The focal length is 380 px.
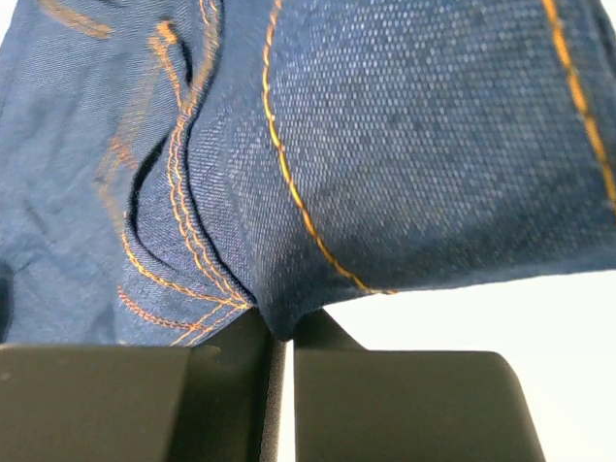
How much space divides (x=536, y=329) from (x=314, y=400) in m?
0.190

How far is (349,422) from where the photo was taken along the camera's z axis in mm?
29

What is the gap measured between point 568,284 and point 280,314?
140 mm

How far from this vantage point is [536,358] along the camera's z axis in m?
0.191

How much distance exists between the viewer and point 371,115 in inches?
2.87

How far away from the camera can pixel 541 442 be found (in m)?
0.220

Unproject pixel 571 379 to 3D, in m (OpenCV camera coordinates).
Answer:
(0.134, 0.076, 0.190)

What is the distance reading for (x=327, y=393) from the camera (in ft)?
0.101

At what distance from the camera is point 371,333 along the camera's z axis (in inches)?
8.91

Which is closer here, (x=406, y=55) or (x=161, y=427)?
(x=161, y=427)

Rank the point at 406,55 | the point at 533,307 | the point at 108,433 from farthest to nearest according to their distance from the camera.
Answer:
the point at 533,307 > the point at 406,55 > the point at 108,433

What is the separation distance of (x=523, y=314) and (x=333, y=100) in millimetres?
158

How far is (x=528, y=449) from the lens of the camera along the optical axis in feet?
0.093

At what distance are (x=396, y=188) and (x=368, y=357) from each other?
48 millimetres

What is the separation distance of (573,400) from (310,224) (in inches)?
7.84

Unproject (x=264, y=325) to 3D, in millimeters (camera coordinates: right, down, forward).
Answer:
(-11, 23, 92)

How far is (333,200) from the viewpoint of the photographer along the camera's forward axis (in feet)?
0.266

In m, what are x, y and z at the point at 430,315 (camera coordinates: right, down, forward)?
(0.066, 0.046, 0.203)

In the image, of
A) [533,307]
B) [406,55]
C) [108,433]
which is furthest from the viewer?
[533,307]

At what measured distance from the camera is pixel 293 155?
0.083 metres

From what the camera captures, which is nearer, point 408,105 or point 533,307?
point 408,105

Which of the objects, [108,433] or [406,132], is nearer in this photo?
[108,433]
